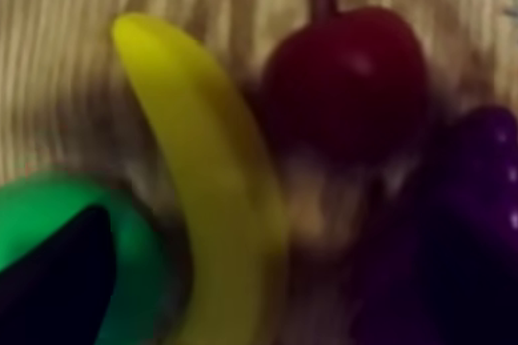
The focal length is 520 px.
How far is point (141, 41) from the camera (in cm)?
16.9
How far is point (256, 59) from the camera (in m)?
0.194
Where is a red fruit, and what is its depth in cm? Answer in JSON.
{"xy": [345, 77], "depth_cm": 15.0}
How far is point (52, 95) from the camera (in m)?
0.198
